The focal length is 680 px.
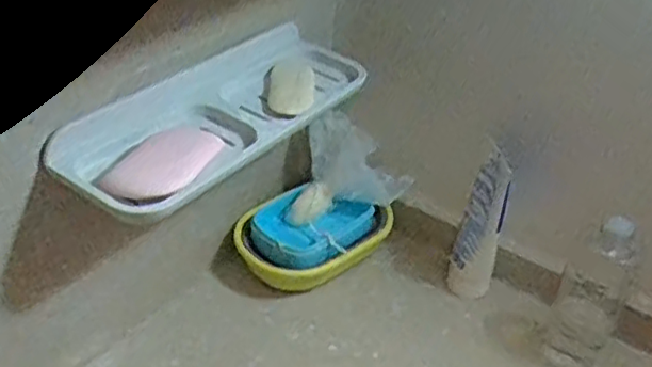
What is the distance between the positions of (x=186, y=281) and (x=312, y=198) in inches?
5.54

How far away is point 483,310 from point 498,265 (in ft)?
0.162

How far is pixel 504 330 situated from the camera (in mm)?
593

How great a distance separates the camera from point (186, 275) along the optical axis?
0.643 m

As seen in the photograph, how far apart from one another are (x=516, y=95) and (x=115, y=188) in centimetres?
33.0

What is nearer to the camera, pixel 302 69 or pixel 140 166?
pixel 140 166

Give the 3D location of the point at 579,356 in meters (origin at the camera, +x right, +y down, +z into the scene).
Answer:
(0.209, 0.143, 0.566)

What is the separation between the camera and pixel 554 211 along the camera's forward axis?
60.5cm

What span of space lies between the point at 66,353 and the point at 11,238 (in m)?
0.136

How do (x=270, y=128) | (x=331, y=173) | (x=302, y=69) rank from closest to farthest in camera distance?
(x=270, y=128) < (x=302, y=69) < (x=331, y=173)

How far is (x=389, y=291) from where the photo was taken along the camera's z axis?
25.02 inches

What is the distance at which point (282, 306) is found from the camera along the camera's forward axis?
613 millimetres

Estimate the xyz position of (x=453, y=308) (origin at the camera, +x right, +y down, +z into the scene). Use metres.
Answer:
(0.114, 0.112, 0.612)

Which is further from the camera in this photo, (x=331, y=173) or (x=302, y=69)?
(x=331, y=173)

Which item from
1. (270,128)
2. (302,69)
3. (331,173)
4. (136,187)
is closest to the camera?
(136,187)

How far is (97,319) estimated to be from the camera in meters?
0.552

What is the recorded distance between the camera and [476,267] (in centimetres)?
61.1

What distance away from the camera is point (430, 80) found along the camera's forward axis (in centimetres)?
62.7

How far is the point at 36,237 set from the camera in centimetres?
44.9

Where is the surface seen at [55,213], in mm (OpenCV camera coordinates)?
(-178, 20, 450)

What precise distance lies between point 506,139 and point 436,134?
7.5 centimetres

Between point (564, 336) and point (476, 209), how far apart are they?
12.9cm

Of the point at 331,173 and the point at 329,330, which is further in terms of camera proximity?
the point at 331,173
